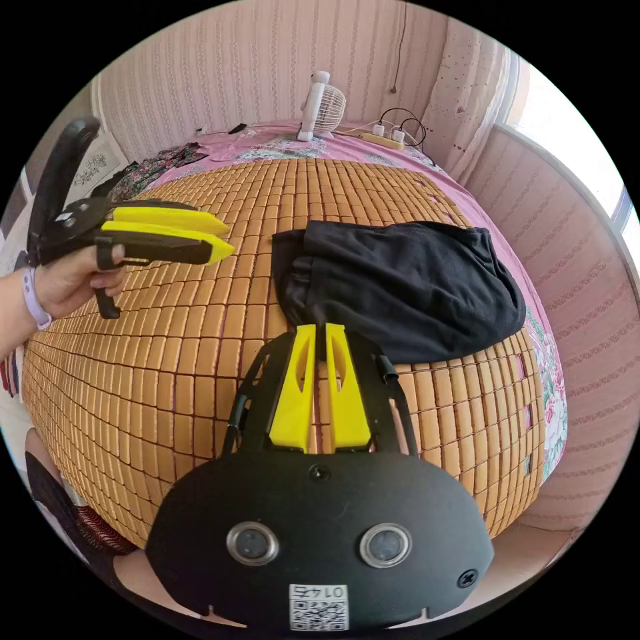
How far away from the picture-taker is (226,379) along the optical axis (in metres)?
0.149

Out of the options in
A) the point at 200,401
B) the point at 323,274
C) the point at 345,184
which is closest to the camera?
the point at 200,401

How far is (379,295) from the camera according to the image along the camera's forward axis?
0.572ft

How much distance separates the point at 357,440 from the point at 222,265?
23.1cm

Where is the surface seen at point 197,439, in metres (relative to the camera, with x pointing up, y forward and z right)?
(-0.099, 0.124, -0.108)

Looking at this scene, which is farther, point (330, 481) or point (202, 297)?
point (202, 297)

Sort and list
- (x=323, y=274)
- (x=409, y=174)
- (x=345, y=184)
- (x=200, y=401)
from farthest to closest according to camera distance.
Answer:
(x=409, y=174) → (x=345, y=184) → (x=323, y=274) → (x=200, y=401)

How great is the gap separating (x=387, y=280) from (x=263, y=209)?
0.741 ft

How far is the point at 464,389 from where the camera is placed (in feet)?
0.505

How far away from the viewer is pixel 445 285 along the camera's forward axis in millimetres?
183

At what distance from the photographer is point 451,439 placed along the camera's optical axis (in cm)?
13.3

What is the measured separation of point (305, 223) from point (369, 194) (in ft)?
0.536

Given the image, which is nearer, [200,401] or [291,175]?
[200,401]

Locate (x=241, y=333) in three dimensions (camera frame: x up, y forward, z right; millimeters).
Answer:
(-7, 168, -75)

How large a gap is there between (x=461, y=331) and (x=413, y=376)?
7.9 cm

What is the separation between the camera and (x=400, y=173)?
369 mm

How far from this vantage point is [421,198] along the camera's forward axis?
0.310 metres

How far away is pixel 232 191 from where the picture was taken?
0.948 ft

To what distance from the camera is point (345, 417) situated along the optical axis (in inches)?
2.54

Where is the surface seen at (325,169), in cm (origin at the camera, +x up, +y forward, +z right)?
(36.3, 34.1, 1.1)

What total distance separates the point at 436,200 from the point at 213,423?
546mm

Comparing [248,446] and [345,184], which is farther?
[345,184]

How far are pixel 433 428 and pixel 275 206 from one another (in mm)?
359
